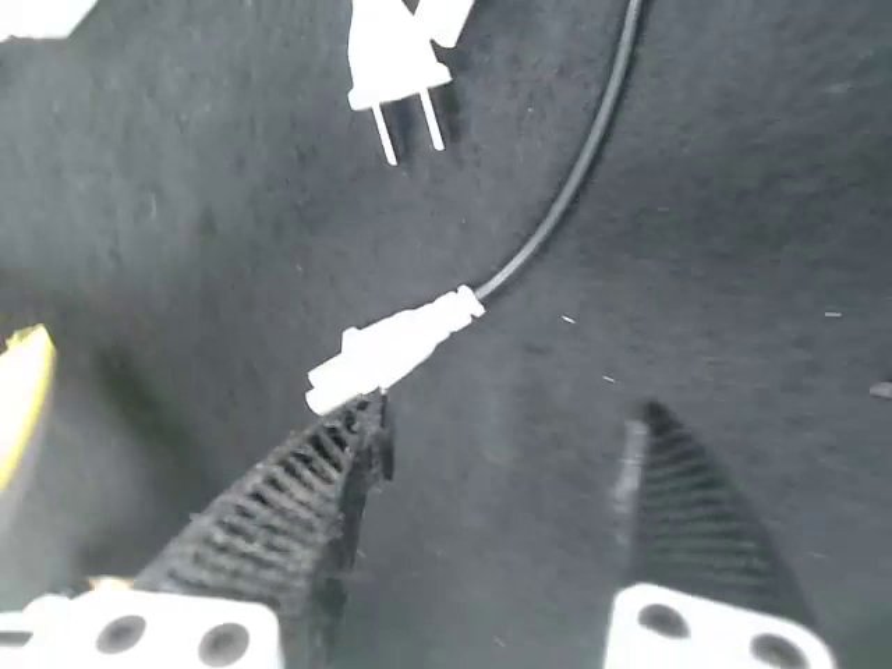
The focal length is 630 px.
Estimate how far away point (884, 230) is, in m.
0.152
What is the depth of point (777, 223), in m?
0.155
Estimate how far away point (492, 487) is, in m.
0.194
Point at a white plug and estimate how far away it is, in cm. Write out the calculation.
Position in the image: (379, 354)
Edges: (382, 320), (404, 376)
Size in pixels = sqrt((404 - 382)^2 + (376 - 320)^2) = 60 px
Real size: about 1.8 cm
Depth = focal length * real size / size in pixels = 630 * 1.8 / 60 = 18.9 cm
